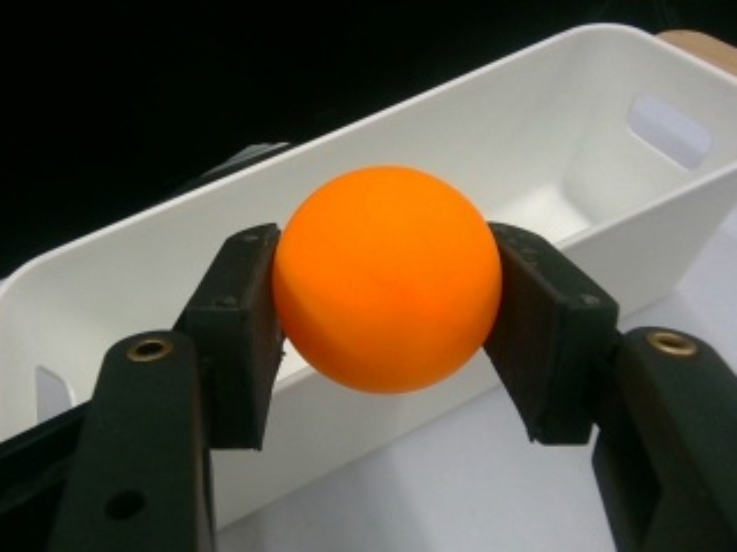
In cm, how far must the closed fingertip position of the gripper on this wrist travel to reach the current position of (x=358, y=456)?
12.2

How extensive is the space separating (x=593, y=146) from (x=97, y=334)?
0.844 ft

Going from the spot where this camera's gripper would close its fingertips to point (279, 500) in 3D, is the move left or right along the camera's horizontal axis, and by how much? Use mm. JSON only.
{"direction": "left", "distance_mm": 42}

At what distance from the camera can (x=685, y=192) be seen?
6.39 inches

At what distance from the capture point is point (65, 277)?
0.627 ft

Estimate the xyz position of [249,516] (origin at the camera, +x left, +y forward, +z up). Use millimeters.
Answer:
(51, 210, -103)

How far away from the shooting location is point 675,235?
19.0 centimetres

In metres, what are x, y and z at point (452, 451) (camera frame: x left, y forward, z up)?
(-0.036, 0.216, -0.076)

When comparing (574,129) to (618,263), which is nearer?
(618,263)

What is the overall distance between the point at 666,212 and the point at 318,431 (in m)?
0.137

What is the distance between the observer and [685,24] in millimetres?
1190

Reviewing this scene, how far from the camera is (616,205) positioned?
26.3cm

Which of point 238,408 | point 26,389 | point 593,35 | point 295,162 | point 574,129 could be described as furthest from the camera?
point 574,129

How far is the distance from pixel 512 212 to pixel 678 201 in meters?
0.124

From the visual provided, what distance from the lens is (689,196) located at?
0.166 metres

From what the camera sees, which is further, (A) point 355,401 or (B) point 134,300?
(B) point 134,300

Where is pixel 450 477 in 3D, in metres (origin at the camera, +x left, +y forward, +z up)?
(-0.034, 0.210, -0.084)

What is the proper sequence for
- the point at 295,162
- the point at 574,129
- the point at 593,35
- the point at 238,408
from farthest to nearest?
1. the point at 574,129
2. the point at 593,35
3. the point at 295,162
4. the point at 238,408

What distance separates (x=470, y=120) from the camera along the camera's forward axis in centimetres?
23.1

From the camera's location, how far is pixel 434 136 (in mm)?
228

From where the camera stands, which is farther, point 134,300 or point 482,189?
point 482,189

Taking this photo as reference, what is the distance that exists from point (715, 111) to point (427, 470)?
183 millimetres

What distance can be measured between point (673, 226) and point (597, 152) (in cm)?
9.4

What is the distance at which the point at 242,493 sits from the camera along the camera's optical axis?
183mm

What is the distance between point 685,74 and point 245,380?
0.715 ft

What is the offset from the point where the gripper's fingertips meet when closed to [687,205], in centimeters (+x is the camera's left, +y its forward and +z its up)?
(-10.3, 5.9, 3.2)

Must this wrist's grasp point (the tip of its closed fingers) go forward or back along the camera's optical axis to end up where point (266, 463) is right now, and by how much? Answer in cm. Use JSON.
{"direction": "forward", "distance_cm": 6.0}
